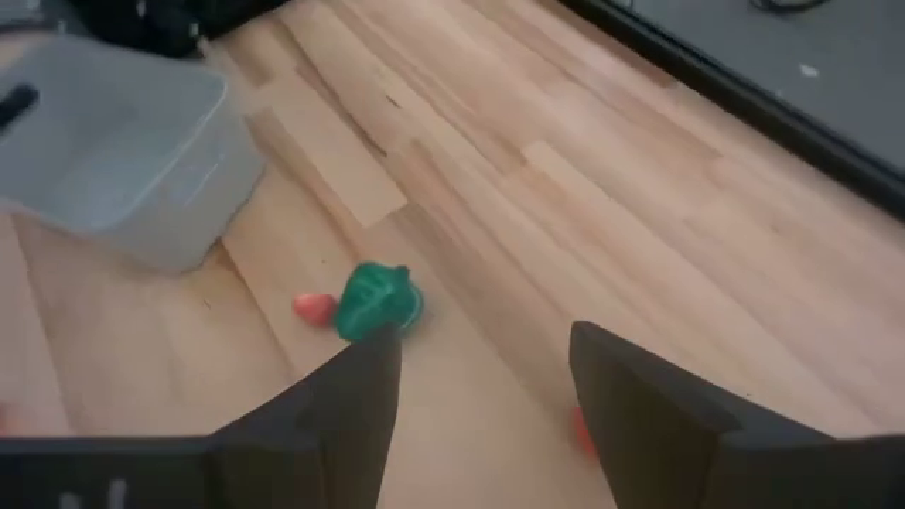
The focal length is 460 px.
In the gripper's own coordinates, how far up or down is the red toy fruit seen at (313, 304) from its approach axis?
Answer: Down 80 mm.
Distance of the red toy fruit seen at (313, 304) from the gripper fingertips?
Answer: About 218 mm.
